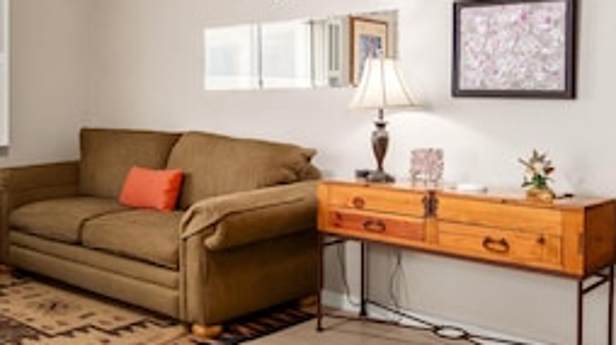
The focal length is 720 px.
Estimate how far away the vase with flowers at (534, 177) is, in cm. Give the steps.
Endpoints: (536, 149), (536, 199)
Physical size ≈ 22.3 cm
Size in pixels = 199 - 149 = 50 px
Depth = focal length × physical size / size in pixels = 720 × 22.3 / 50 = 321.1 cm
